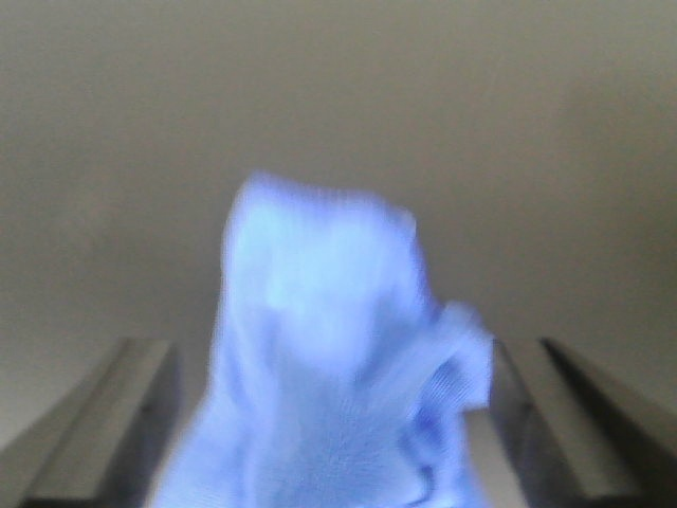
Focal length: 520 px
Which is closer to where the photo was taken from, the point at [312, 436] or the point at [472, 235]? The point at [312, 436].
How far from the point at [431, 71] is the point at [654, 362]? 8 inches.
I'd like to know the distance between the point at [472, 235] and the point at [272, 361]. 5 inches.
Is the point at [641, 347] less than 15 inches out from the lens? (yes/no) Yes.
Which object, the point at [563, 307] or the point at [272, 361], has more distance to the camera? The point at [563, 307].
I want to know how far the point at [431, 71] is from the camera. 13 inches.
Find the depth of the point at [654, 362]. 10 inches.
